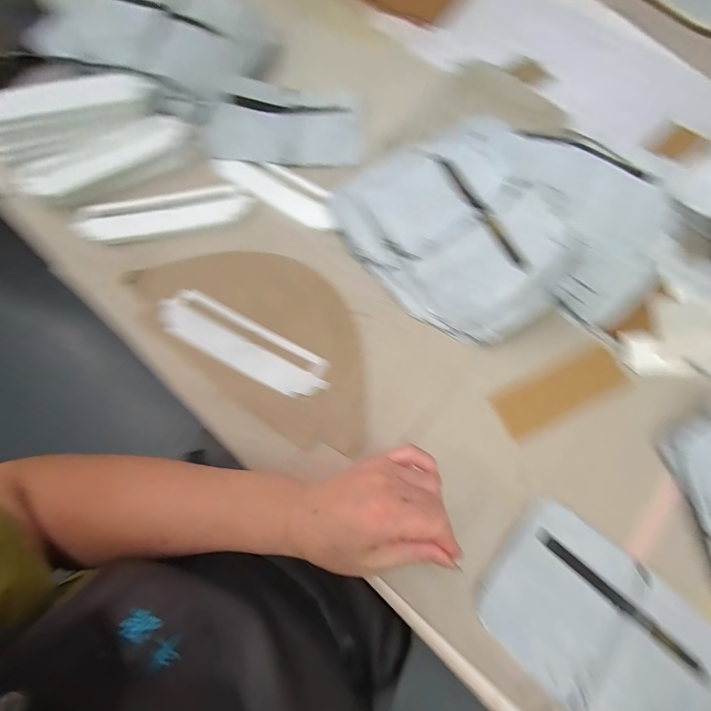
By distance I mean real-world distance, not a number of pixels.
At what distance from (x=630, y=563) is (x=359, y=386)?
293 mm

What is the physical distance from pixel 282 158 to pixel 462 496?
1.437 ft

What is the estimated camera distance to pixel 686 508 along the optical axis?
1.062 ft

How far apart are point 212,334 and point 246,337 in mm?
36

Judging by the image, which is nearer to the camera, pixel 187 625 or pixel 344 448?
pixel 187 625

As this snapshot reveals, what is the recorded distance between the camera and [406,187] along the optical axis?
0.39 m

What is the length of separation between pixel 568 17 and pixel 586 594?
76.1 cm

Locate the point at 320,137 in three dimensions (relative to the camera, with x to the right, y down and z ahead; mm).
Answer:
(-45, -284, 449)

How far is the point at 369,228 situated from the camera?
1.284 feet

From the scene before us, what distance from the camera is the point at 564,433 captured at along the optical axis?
34.1cm

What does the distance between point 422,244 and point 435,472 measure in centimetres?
23.2

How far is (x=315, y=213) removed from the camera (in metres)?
0.40

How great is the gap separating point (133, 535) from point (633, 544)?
1.385 ft

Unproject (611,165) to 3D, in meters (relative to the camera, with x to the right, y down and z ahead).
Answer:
(0.272, -0.202, 0.366)

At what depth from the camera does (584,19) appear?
51.7cm

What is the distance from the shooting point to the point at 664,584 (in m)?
0.31

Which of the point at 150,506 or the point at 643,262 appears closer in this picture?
the point at 150,506

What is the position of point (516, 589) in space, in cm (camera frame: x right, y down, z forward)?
(14.2, 20.7, 30.5)

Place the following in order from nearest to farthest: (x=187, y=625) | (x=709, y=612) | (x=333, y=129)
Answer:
(x=187, y=625) → (x=709, y=612) → (x=333, y=129)

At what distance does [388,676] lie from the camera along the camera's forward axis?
1.275 ft

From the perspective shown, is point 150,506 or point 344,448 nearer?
point 150,506

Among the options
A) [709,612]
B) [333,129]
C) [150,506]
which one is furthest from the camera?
[333,129]

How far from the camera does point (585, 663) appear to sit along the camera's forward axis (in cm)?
28.8
